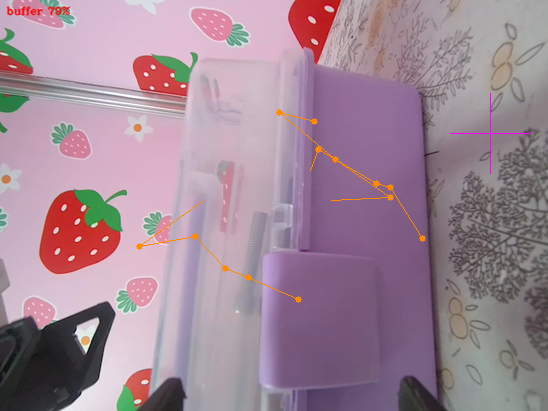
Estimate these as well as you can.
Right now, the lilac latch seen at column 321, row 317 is 0.03 metres from the gripper tips.
